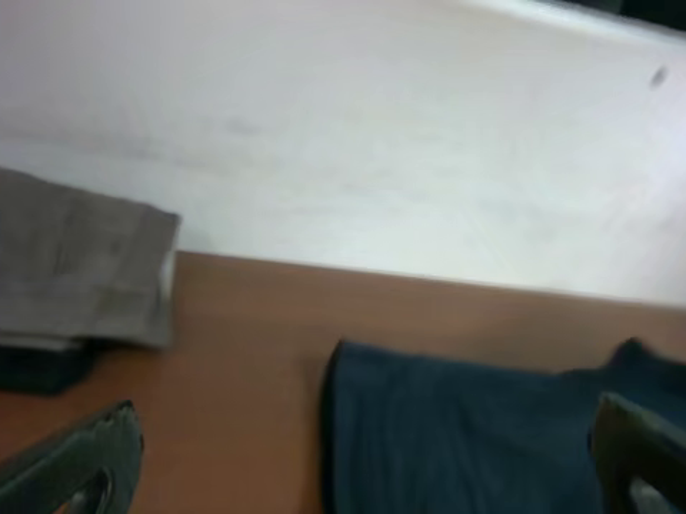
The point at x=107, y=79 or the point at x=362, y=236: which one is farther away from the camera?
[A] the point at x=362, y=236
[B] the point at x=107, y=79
A
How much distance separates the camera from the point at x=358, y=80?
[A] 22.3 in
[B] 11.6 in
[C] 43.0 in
A
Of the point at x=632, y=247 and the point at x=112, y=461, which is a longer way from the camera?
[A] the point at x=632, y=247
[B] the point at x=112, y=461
A
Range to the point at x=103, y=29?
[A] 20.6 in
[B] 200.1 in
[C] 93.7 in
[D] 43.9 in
A
